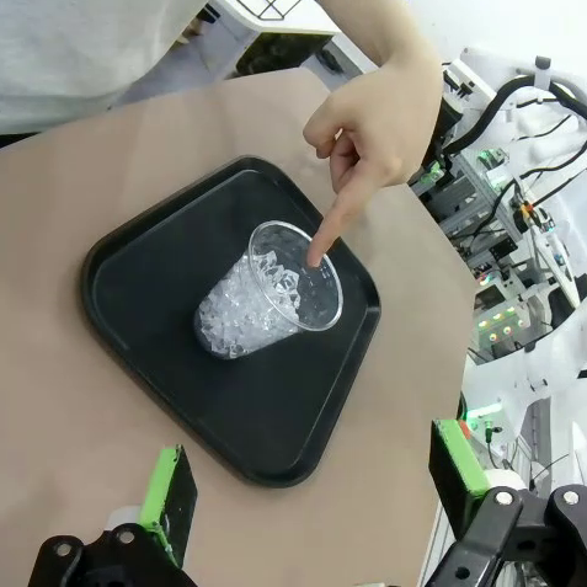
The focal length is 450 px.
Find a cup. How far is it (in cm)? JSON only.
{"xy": [271, 297], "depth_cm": 30.8}
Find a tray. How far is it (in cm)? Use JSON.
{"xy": [266, 407], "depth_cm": 39.4}
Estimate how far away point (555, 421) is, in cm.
249.9
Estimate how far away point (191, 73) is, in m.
2.177
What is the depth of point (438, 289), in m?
0.762
